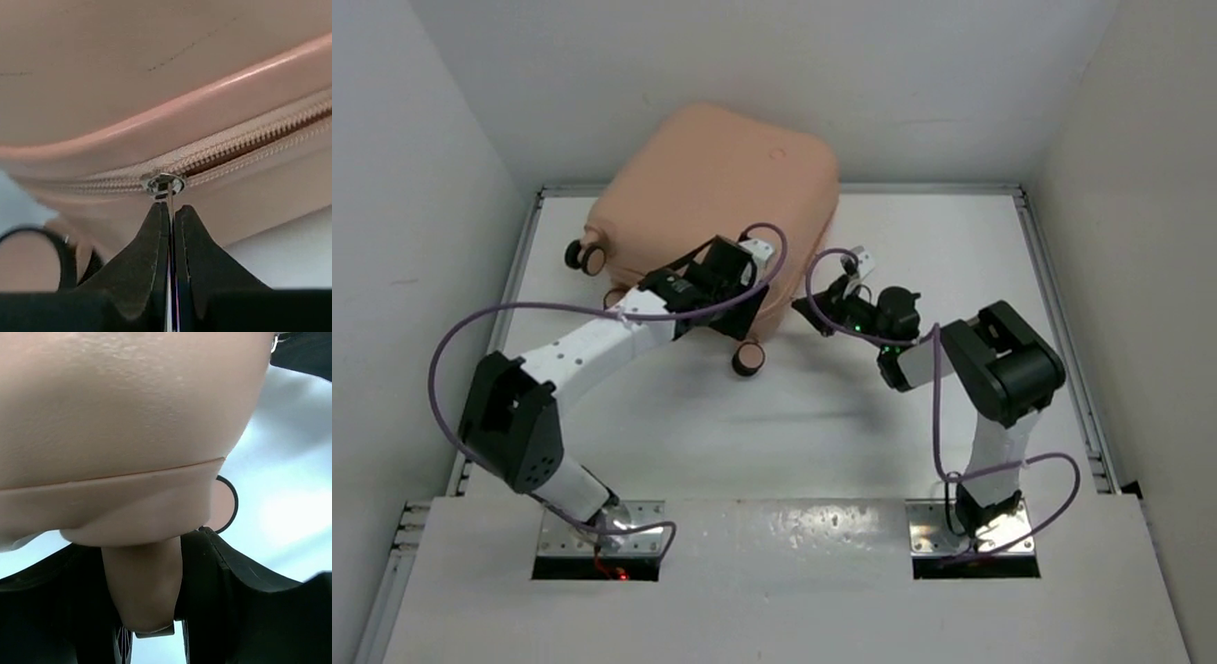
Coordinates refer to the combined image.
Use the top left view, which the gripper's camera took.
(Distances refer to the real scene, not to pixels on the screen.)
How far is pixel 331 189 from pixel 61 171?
121 millimetres

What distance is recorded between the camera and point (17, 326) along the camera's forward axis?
0.03m

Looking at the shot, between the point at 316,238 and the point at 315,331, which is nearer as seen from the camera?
the point at 315,331

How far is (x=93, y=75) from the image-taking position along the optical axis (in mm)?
133

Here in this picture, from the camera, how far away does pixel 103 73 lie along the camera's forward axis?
0.13 metres

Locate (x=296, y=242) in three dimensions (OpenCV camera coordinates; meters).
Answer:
(0.071, 0.042, 0.242)

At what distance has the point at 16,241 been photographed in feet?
0.80

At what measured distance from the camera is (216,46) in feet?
0.42

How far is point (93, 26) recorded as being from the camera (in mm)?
125

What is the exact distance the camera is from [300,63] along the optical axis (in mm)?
133

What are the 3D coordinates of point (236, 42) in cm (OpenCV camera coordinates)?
(2.0, -3.6, 12.9)

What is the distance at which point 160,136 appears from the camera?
0.472ft

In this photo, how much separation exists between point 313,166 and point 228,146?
0.05 metres

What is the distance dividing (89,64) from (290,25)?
0.06 m

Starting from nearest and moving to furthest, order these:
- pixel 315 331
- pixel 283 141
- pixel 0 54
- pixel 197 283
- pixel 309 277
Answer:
pixel 315 331
pixel 197 283
pixel 0 54
pixel 283 141
pixel 309 277

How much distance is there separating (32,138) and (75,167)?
1.7cm

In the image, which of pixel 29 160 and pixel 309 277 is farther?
pixel 309 277
